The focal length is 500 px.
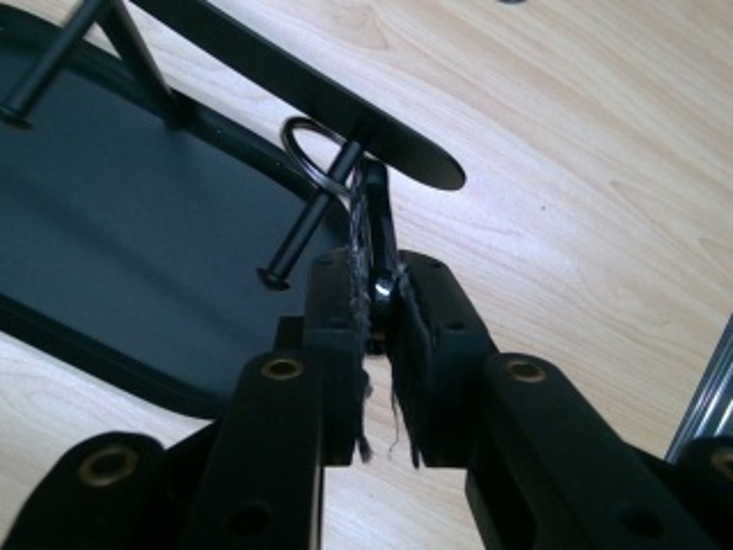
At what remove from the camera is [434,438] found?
0.264 ft

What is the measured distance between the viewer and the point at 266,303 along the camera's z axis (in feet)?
0.965

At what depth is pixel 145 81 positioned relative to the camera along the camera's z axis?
219 mm

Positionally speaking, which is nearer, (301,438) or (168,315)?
(301,438)

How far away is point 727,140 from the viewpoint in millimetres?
355

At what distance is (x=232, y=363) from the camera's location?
29.1 centimetres

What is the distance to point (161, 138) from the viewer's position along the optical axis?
0.284 metres

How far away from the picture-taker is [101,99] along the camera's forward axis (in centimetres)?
27.8

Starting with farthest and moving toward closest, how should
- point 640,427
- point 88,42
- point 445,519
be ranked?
point 640,427, point 445,519, point 88,42

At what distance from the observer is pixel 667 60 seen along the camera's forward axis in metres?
0.347

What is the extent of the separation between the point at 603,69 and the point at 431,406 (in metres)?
0.336

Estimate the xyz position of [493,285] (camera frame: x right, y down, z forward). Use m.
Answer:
(0.081, 0.007, 0.324)

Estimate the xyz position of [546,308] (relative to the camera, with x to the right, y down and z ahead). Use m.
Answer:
(0.116, 0.022, 0.331)

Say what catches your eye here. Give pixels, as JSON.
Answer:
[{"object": "small dark keyring tag", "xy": [379, 228]}, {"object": "thin metal ring", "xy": [308, 154]}]

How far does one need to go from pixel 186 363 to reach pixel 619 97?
1.071ft

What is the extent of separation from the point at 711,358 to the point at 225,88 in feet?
1.211

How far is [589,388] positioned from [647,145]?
16.7 cm

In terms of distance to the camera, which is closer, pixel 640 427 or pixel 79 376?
pixel 79 376
